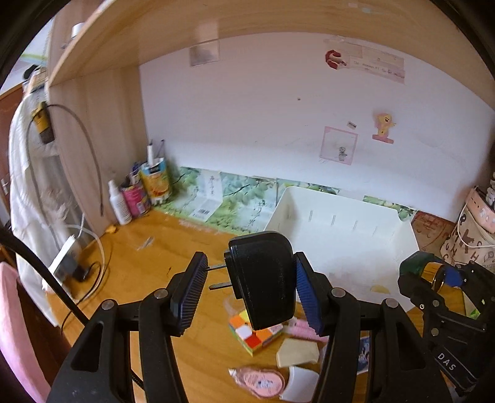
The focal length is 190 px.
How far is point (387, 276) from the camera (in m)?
0.31
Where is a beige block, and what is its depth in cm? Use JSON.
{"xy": [296, 353], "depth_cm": 20.0}
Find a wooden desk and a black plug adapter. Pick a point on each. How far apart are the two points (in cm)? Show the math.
Wooden desk: pixel (139, 263), depth ≈ 36.4 cm
Black plug adapter: pixel (263, 275), depth ≈ 10.0 cm
Offset across the image ≈ 26.7 cm
Depth offset = 36.4 - 10.0 = 26.4 cm
Straight-line distance = √(offset across the image² + depth offset²) = √(26.7² + 26.4²) = 37.5 cm
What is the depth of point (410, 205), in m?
0.33
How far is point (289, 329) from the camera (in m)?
0.24
